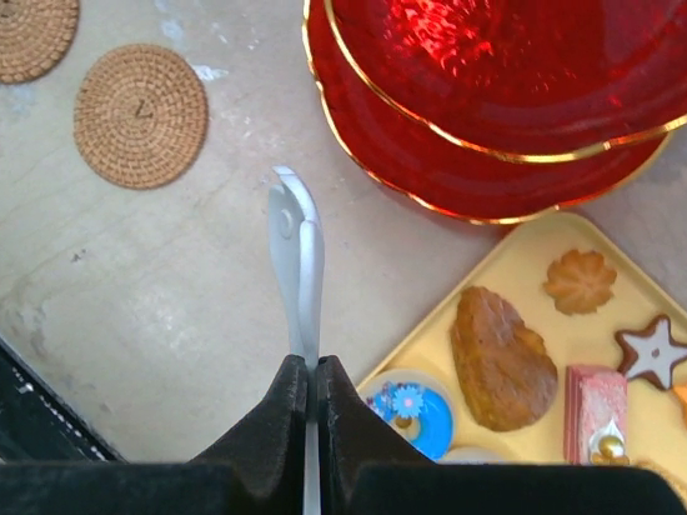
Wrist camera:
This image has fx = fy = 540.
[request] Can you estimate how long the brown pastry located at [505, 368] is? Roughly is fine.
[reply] It measures roughly 10 centimetres.
